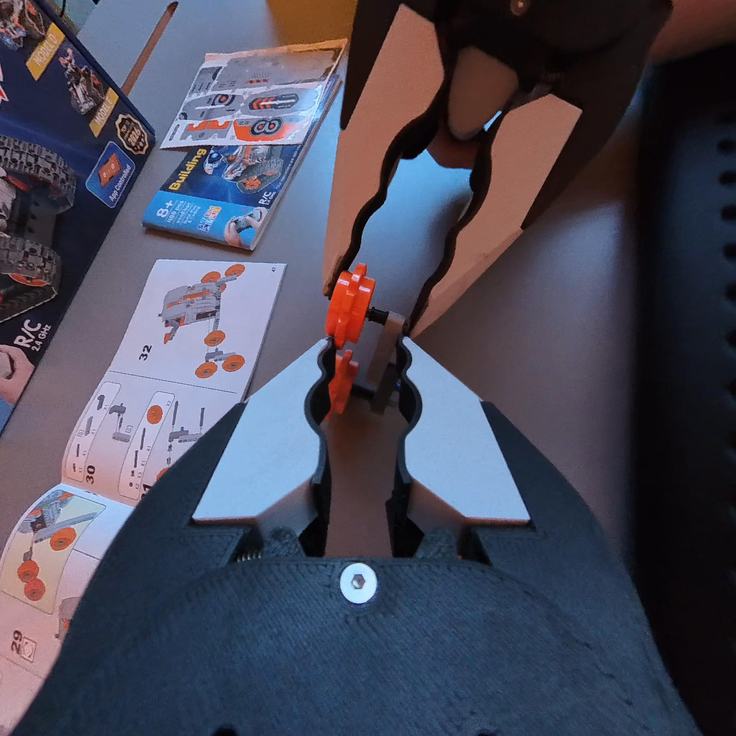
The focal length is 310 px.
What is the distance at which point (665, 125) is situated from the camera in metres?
0.172

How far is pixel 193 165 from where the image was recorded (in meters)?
0.285

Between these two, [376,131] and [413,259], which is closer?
[376,131]

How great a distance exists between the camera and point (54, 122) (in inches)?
9.42

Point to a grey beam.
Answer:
(384, 350)

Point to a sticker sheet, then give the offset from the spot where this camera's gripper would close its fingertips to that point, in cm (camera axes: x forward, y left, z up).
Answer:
(247,131), offset (13.0, 11.0, 20.3)

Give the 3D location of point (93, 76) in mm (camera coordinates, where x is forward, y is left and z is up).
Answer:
(258, 229, 243)

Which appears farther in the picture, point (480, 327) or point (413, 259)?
point (413, 259)

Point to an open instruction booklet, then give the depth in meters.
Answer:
(199, 338), 0.227 meters

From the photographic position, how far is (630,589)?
0.173 feet

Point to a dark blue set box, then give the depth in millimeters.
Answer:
(51, 191), 245 millimeters

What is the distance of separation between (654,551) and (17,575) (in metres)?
0.335

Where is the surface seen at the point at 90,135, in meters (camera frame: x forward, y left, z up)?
(0.262, 0.235, 0.197)

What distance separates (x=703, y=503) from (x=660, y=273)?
105 mm

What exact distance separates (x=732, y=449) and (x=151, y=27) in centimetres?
67.9

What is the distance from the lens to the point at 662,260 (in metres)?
0.153

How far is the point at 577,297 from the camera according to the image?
17.4 centimetres

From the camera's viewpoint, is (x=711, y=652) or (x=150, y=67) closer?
(x=711, y=652)

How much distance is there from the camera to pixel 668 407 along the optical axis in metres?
0.134

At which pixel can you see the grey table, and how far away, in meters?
[529,319], 0.177 meters

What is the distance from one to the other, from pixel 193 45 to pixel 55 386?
404 mm

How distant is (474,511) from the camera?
6.4 cm
